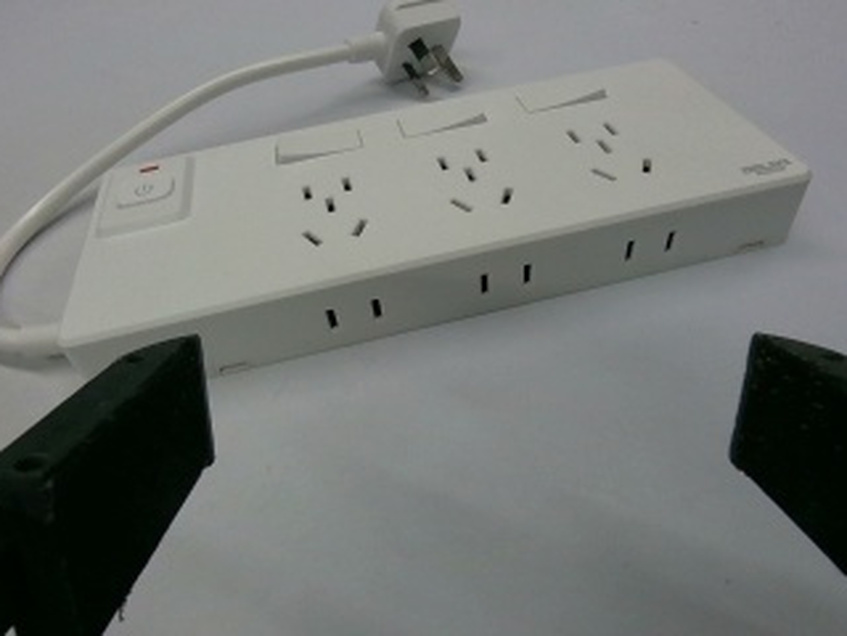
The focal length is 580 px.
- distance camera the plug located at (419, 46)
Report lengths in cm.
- 25.6 cm
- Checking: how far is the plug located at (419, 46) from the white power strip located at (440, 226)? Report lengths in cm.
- 13.4 cm
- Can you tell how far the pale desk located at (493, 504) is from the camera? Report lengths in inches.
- 5.2 in
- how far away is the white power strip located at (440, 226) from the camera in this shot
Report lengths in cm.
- 16.3 cm
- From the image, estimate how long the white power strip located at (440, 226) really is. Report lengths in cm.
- 21.2 cm
